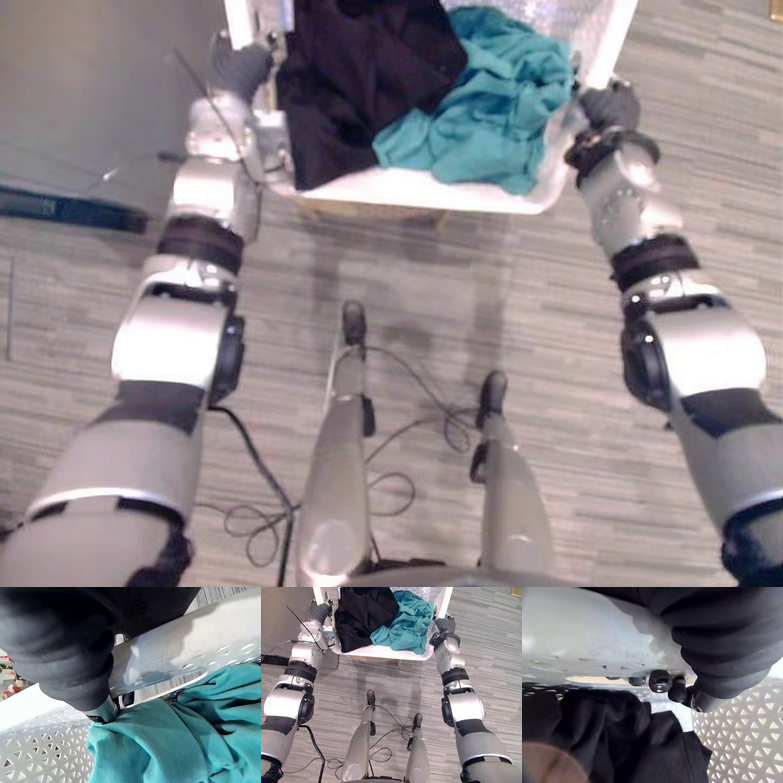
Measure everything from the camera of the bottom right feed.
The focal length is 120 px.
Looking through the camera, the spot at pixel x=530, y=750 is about 7.3 cm away.
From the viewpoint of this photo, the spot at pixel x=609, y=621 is 6.4 cm away.
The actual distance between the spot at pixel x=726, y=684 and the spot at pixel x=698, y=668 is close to 1.9 cm.
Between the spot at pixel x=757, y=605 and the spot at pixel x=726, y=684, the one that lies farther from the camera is the spot at pixel x=726, y=684.
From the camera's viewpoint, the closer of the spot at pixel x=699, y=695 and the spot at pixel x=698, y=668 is the spot at pixel x=698, y=668.
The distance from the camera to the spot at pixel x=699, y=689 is 9.4 cm.
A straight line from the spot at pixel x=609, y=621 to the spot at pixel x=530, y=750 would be 8.8 cm long.
